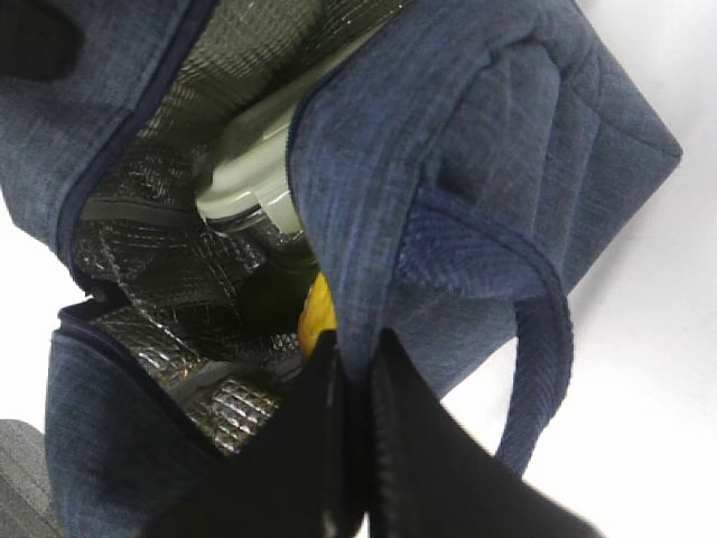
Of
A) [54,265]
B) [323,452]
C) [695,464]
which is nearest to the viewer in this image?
[323,452]

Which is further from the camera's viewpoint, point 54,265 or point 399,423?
point 54,265

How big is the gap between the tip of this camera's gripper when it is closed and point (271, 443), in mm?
47

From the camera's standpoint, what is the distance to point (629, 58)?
0.275 metres

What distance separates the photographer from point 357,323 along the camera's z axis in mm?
107

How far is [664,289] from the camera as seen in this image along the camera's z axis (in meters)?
0.254

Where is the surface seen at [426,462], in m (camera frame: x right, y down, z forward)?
(0.008, 0.027, 0.070)

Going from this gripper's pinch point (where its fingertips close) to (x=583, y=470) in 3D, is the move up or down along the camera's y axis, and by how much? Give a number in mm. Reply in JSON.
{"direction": "down", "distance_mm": 76}

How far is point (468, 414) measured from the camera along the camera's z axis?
27.3cm

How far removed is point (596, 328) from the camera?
0.261 meters

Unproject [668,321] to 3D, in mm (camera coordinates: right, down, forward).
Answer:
(140, 33, 252)

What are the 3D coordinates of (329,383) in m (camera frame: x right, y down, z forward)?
(-0.005, 0.022, 0.091)

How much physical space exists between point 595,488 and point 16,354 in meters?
0.356

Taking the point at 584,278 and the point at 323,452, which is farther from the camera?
the point at 584,278

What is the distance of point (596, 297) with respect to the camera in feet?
0.862

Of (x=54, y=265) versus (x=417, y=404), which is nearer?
(x=417, y=404)

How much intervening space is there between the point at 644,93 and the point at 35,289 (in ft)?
1.259

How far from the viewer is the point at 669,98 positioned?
0.265 m

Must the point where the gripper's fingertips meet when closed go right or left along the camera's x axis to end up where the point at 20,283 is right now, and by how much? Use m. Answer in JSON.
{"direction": "left", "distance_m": 0.229}

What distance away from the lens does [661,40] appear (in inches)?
10.66

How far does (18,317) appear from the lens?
371mm

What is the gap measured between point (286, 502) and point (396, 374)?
37 mm

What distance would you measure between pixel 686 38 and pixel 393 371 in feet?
0.852

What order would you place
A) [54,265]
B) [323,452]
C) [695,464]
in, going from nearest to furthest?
[323,452] → [695,464] → [54,265]

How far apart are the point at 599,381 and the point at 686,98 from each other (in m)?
0.140

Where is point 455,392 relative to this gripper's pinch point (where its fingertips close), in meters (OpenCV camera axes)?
(0.049, 0.047, 0.156)

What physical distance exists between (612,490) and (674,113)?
0.580 ft
